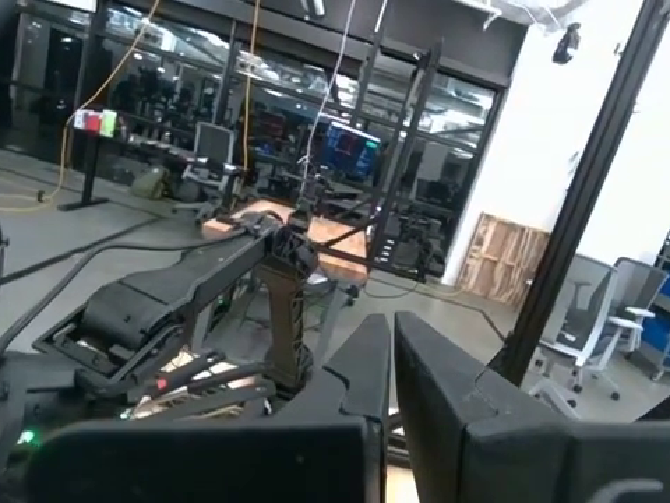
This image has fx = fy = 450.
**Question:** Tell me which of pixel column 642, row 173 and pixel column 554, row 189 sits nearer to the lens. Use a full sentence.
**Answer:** In the comparison between pixel column 642, row 173 and pixel column 554, row 189, the closer to the camera is pixel column 642, row 173.

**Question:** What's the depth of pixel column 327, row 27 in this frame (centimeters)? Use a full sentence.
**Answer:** Relative to the camera, pixel column 327, row 27 sits at a depth of 460 centimetres.

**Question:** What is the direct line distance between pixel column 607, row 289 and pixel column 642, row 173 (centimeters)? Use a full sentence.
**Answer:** The real-world distance between pixel column 607, row 289 and pixel column 642, row 173 is approximately 175 centimetres.

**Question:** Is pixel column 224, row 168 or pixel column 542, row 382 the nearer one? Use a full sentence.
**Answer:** Of pixel column 224, row 168 and pixel column 542, row 382, nearest the camera position is pixel column 542, row 382.

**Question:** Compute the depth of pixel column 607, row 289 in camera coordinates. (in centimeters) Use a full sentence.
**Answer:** The depth of pixel column 607, row 289 is 282 centimetres.

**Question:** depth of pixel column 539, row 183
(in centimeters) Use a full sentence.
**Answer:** The scene depth at pixel column 539, row 183 is 473 centimetres.

